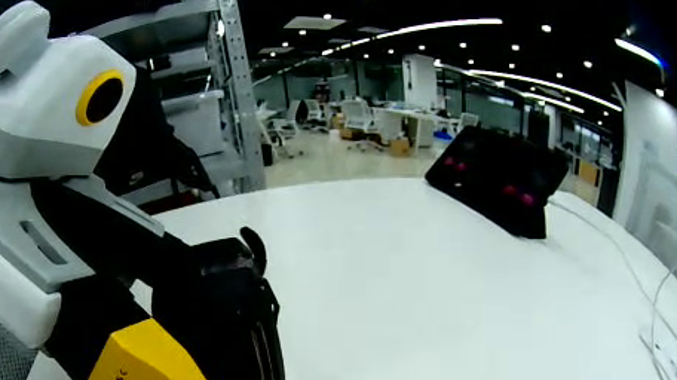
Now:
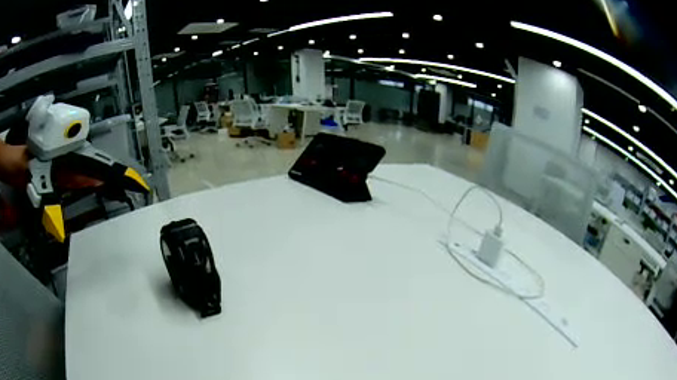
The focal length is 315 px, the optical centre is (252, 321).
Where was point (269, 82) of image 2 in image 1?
[380, 87]
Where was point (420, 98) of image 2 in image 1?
[530, 120]
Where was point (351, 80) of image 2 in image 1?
[462, 93]
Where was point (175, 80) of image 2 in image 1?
[285, 76]
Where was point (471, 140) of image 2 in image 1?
[579, 170]
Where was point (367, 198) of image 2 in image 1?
[542, 234]
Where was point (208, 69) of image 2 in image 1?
[318, 68]
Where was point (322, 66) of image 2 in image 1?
[434, 74]
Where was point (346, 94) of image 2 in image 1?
[458, 107]
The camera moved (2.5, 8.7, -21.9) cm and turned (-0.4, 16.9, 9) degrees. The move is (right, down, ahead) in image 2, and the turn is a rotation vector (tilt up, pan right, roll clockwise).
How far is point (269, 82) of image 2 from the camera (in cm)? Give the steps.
Same point in image 1: (380, 87)
Lens distortion: too large to triangulate
Depth by eye ≈ 466.1 cm
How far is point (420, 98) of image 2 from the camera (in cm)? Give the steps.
Same point in image 1: (530, 120)
Lens distortion: too large to triangulate
Depth by eye ≈ 417.5 cm
